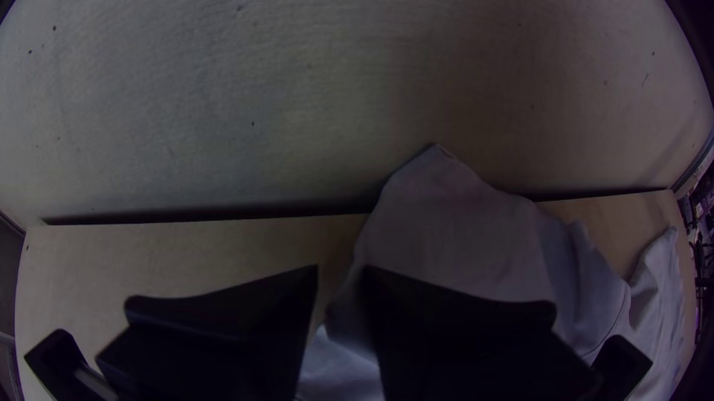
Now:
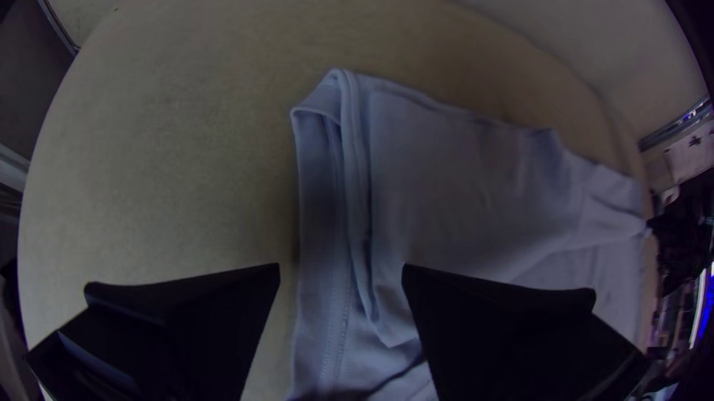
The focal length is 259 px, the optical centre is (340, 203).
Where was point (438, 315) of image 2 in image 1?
on the gripper
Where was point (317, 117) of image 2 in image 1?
moved
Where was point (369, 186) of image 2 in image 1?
moved
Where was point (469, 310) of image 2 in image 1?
on the gripper
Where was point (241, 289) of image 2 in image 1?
on the gripper
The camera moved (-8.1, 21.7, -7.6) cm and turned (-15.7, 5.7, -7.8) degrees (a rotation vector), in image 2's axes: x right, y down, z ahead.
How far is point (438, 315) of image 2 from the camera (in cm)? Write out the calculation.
Same point in image 1: it moves with the camera, so can't triangulate
Depth ≈ 7.7 cm
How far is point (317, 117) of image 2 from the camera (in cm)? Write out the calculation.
Same point in image 1: it moved, so can't triangulate
Depth ≈ 13.9 cm
